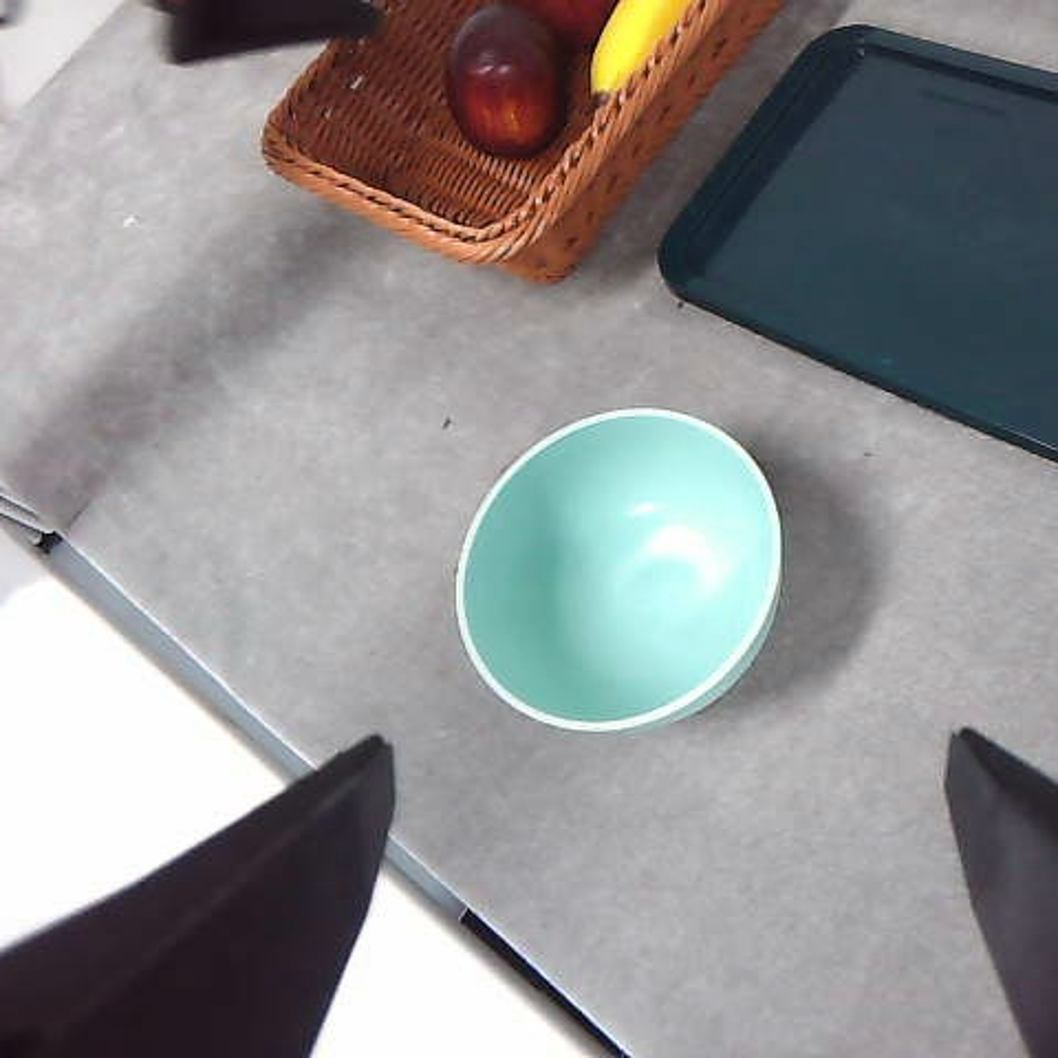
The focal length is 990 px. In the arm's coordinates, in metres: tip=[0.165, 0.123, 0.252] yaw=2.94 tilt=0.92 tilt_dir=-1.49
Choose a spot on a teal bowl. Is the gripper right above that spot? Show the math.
Teal bowl: pixel (620, 556)
Where the gripper would land: (915, 955)
Offset right in the picture ≈ -0.101 m
Offset up in the picture ≈ 0.151 m
Picture right, in the arm's axes = (cos(yaw), sin(yaw)) = (cos(2.94), sin(2.94)) = (-0.980, 0.200)
Picture up, in the arm's axes = (-sin(yaw), cos(yaw)) = (-0.200, -0.980)
Move = offset right * picture right + offset up * picture up = -0.101 * (-0.980, 0.200) + 0.151 * (-0.200, -0.980) = (0.069, -0.168) m
Target = tip + move = (0.165, 0.123) + (0.069, -0.168) = (0.234, -0.045) m
Distance to move = sqrt(0.069^2 + (-0.168)^2) = 0.182 m
Lined up (within 0.02 m)? 0.182 >= 0.02, so no
